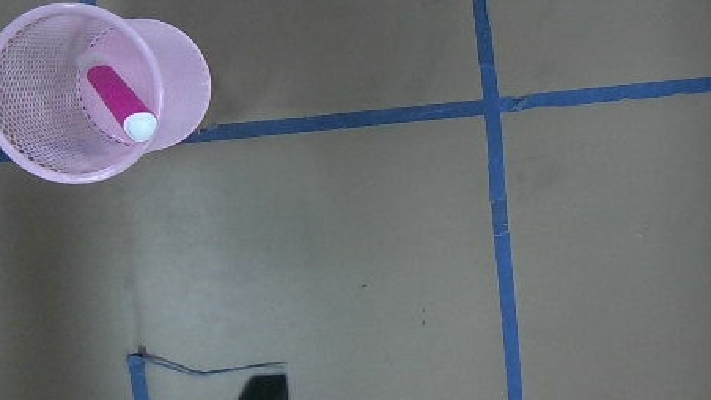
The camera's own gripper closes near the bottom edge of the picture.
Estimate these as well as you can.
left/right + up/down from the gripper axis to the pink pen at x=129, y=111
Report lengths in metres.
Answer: left by 0.172 m, then up by 0.041 m
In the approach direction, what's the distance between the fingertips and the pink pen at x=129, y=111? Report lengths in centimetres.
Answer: about 20.7 cm
